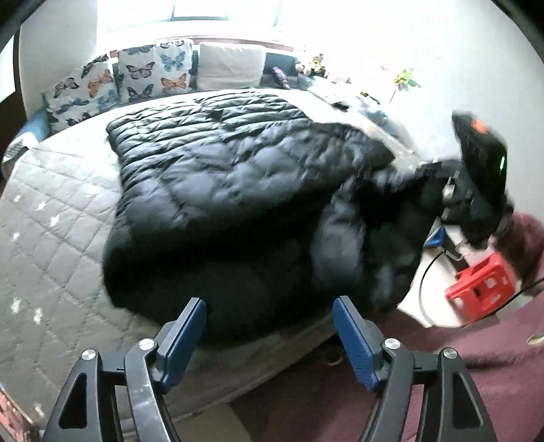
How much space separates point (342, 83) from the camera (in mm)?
1941

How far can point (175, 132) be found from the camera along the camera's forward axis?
0.373 metres

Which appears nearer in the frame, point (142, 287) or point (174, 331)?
point (174, 331)

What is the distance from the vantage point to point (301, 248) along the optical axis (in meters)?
0.240

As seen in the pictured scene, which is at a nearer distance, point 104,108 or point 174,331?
point 174,331

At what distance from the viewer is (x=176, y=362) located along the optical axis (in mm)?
65

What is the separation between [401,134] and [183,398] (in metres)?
2.320

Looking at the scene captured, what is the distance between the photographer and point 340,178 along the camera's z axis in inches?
10.21

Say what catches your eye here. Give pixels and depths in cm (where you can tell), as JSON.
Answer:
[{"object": "red crate", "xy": [483, 286]}, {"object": "large black puffer jacket", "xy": [226, 179], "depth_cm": 24.3}, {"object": "white pillow", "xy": [229, 65], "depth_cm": 186.9}, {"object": "grey quilted bed", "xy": [47, 250]}]

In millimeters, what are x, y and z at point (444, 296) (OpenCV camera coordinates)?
(1387, 564, 1286)

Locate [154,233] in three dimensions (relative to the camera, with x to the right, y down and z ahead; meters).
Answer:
(-0.109, 0.010, 0.185)

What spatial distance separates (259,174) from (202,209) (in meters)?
0.084

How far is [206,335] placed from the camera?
0.602 ft

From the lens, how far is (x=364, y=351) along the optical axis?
0.071 meters

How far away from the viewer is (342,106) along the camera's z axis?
35.99 inches

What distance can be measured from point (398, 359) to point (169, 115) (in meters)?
0.563

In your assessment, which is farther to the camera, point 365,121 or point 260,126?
point 365,121

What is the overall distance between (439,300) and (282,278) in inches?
67.87
